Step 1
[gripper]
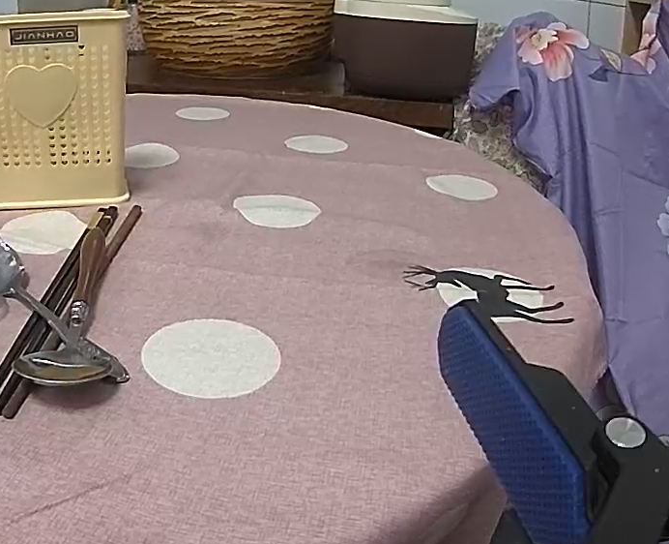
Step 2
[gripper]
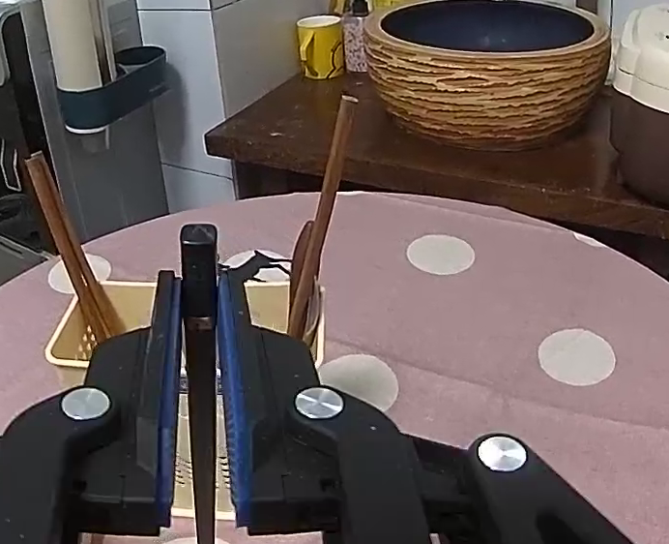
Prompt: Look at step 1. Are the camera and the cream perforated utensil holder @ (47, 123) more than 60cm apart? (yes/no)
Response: No.

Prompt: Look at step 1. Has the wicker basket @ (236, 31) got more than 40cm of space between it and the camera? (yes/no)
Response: Yes.

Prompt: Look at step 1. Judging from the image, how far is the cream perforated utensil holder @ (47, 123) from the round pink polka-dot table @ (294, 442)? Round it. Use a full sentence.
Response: Taking depth into account, the cream perforated utensil holder @ (47, 123) and the round pink polka-dot table @ (294, 442) are 32cm apart.

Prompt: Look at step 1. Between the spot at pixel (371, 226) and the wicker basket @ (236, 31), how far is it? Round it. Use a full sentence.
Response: Measured in 3D, the distance from the wicker basket @ (236, 31) to the spot at pixel (371, 226) is 58cm.

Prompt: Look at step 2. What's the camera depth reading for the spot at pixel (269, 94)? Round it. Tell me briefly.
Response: The scene depth at the spot at pixel (269, 94) is 102cm.

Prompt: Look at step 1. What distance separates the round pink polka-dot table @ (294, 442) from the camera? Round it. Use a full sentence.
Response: The distance between the lens and the round pink polka-dot table @ (294, 442) is 26cm.

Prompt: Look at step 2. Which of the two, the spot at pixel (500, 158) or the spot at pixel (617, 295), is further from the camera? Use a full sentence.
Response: From the camera's viewpoint, the farther of the spot at pixel (500, 158) and the spot at pixel (617, 295) is the spot at pixel (500, 158).

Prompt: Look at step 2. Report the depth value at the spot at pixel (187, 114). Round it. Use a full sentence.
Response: The spot at pixel (187, 114) appears at a camera distance of 98cm.

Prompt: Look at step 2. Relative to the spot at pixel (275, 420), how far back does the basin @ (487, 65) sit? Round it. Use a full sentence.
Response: Along the depth axis, the basin @ (487, 65) lies beyond the spot at pixel (275, 420) by 60cm.

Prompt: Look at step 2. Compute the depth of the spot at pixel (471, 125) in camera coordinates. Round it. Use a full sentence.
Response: The spot at pixel (471, 125) appears at a camera distance of 75cm.

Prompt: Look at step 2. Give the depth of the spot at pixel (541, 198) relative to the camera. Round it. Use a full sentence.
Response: The camera sees the spot at pixel (541, 198) at a depth of 70cm.

